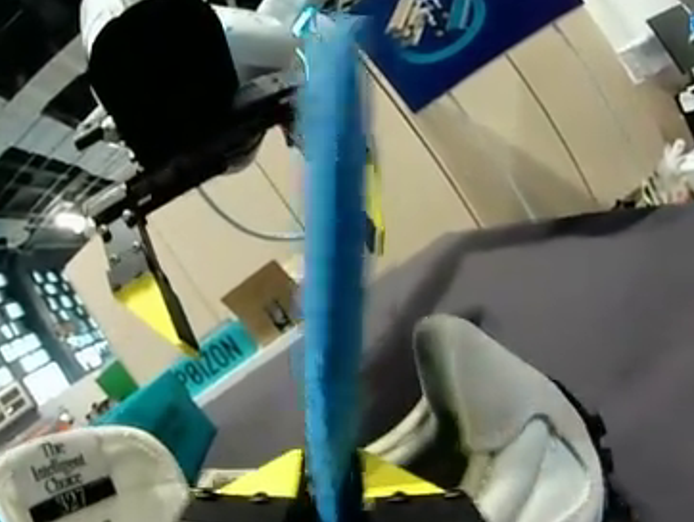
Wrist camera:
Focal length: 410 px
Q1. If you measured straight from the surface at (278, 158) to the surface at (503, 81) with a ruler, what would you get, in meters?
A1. 1.38 meters

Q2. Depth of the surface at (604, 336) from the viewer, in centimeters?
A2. 24 centimeters

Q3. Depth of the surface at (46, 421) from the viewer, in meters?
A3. 2.25 meters

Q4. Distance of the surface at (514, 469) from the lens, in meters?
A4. 0.09 meters

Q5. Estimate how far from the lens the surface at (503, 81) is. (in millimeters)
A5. 2090 millimeters

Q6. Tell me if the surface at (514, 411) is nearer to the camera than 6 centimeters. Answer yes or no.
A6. no

